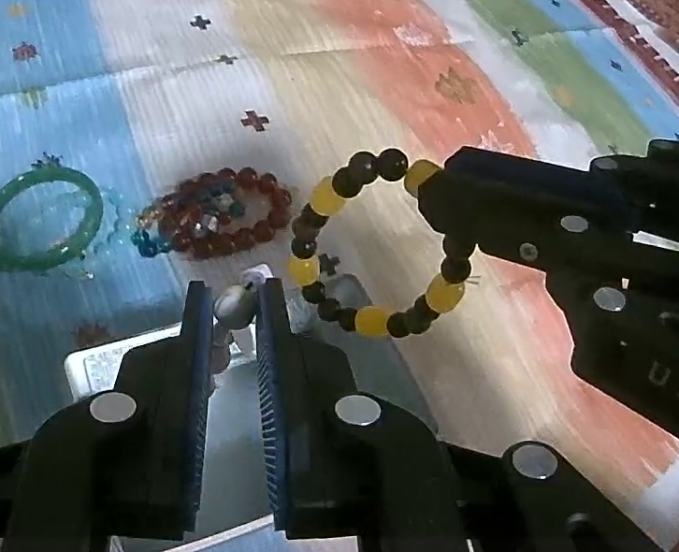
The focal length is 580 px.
> Give the depth of pixel <541, 62> relative to the camera.
54.0 centimetres.
> Could you estimate how far pixel <13, 465> is from the camera?
7.0 centimetres.
> Depth difference? pixel <139, 125> vs. pixel <336, 530>.
27.6 centimetres.
> Would pixel <302, 79> be more than 20 centimetres from the camera in this shot?
Yes.
> Estimate the true distance between pixel <302, 79> and pixel <101, 292>.
22.1 centimetres.
> From the camera, how far is pixel <101, 292>?
29.7 centimetres.
> what's the real distance pixel <541, 62> to pixel <139, 125>
41.0 centimetres.
